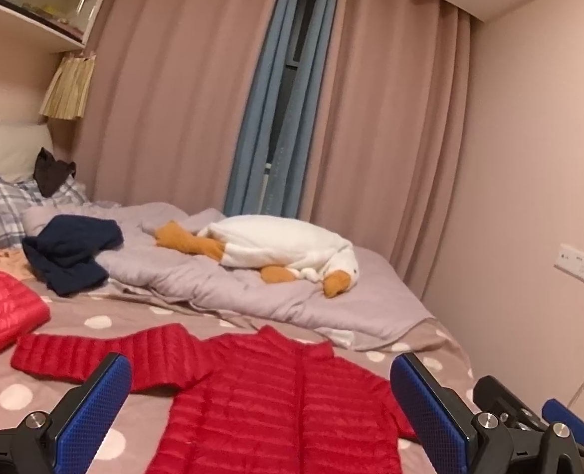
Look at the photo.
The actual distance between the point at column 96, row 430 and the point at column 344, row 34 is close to 1.92 metres.
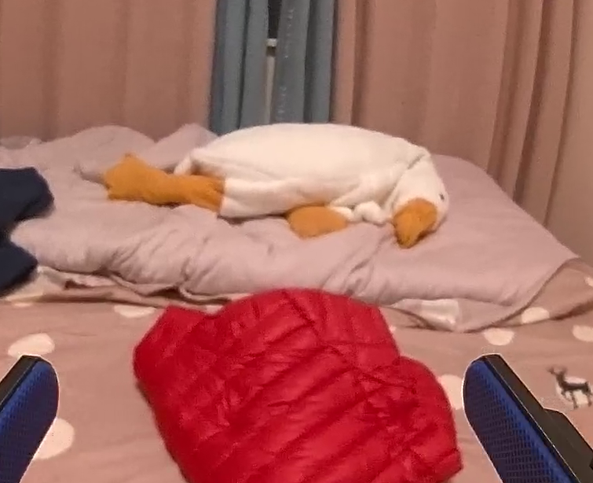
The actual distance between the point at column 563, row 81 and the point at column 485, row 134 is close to 0.39 metres.
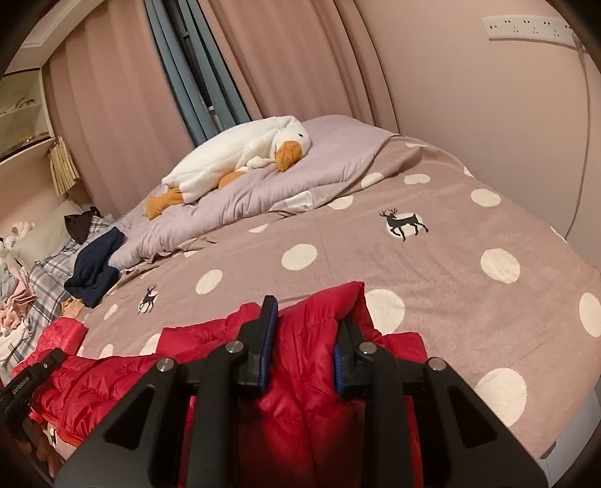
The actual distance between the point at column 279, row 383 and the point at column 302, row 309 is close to 0.04 metres.
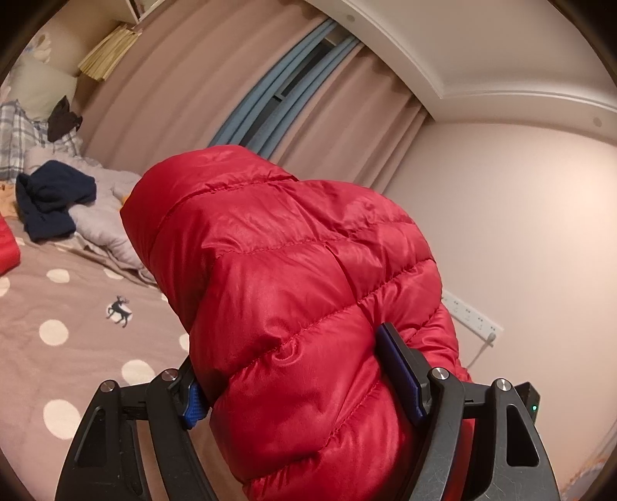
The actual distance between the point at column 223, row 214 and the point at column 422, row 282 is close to 0.11 metres.
